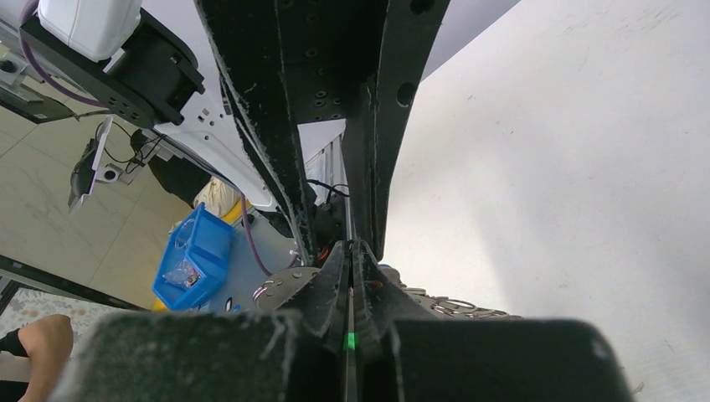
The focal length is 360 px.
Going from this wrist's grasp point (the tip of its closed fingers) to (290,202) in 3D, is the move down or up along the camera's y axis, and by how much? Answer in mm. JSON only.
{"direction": "up", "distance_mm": 19}

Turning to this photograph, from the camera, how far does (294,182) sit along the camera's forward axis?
0.140 metres

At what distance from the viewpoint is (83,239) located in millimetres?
2391

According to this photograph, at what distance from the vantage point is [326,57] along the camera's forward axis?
0.138 m

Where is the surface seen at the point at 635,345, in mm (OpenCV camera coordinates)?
(214, 108, 273)

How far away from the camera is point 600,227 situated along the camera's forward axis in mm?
337

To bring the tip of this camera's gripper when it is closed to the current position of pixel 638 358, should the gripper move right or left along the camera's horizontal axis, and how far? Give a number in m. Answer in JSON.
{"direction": "right", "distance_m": 0.213}

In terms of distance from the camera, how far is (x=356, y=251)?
4.95 inches

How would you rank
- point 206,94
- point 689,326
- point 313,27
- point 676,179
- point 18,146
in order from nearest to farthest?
point 313,27
point 689,326
point 676,179
point 206,94
point 18,146

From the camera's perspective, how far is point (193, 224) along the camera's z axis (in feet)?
2.961

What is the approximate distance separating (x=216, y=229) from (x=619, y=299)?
2.885 feet

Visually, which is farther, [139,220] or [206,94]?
[139,220]

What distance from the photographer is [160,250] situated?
2727 millimetres

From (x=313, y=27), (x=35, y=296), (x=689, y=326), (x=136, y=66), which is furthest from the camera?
(x=35, y=296)

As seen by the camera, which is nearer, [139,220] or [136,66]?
[136,66]

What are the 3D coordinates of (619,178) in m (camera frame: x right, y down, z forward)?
(0.258, -0.025, 0.350)

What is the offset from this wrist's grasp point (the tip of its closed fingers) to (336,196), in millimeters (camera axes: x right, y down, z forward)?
(-34, -33, 547)

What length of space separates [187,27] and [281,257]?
48.4cm

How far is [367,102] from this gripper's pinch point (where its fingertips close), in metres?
0.058

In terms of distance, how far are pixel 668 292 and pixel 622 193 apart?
0.102 meters

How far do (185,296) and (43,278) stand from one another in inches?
78.60

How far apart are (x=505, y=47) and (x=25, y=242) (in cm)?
279.4

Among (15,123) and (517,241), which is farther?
(15,123)

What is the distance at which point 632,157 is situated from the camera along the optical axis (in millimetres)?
352

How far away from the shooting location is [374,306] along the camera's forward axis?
8.1 cm

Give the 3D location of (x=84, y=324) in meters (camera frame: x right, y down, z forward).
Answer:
(-1.622, 0.719, 2.138)

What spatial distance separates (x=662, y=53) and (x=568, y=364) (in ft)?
1.682
